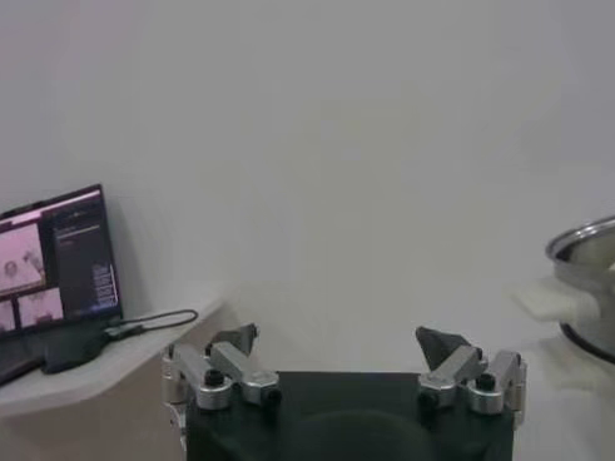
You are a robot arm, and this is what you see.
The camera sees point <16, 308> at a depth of 33.1 in.
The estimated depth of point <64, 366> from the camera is 20.6 in.
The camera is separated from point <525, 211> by 25.4 in.
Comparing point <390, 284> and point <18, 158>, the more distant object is point <18, 158>.
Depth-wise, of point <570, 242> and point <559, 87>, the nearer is point <570, 242>.
